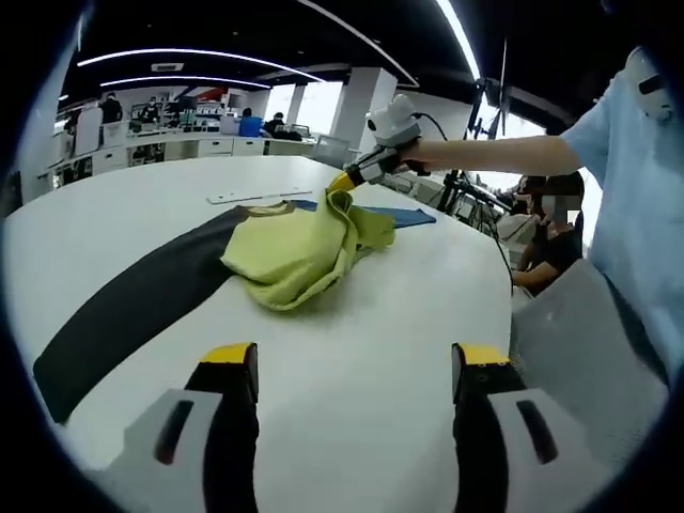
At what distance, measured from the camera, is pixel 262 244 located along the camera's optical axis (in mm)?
306

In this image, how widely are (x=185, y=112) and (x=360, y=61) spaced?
4.117 m

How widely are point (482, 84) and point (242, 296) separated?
1.292 meters

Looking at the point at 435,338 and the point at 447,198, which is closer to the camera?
the point at 435,338

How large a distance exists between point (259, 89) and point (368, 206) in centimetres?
747.7

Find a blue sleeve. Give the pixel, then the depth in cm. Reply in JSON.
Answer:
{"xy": [401, 217], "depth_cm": 60.5}

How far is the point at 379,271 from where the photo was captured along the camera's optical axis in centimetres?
33.6

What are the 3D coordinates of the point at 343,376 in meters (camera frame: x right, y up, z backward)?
(-0.008, -0.108, -0.171)

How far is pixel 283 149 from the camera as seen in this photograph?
2.586m

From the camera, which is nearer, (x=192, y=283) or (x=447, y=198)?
(x=192, y=283)

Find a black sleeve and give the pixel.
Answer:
(128, 305)

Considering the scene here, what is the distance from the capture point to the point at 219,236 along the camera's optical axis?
29.3 cm

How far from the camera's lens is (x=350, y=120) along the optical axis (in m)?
4.014

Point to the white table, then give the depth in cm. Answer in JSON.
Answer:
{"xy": [353, 353], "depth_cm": 19.6}

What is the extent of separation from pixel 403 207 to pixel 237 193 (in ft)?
1.632

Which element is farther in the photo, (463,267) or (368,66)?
(368,66)

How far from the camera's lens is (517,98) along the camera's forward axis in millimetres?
2732

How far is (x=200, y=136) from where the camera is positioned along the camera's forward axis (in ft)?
5.909

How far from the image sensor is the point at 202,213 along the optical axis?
351mm

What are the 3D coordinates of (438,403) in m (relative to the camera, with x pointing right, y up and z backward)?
(0.078, -0.139, -0.159)
